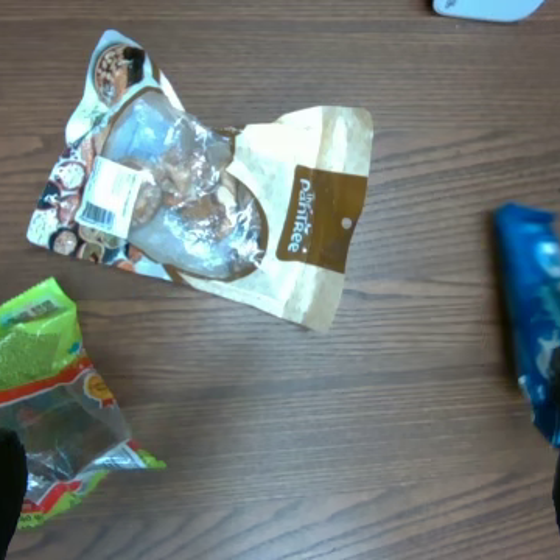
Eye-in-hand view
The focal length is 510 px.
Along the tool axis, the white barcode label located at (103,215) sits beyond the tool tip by 257 mm.
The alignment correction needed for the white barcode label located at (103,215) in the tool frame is 123 mm to the left and 39 mm down.
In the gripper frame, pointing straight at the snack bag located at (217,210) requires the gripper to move down.
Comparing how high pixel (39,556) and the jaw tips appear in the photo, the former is lower.
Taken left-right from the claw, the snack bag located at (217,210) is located 47 mm to the left.
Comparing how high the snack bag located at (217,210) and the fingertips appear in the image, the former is higher.
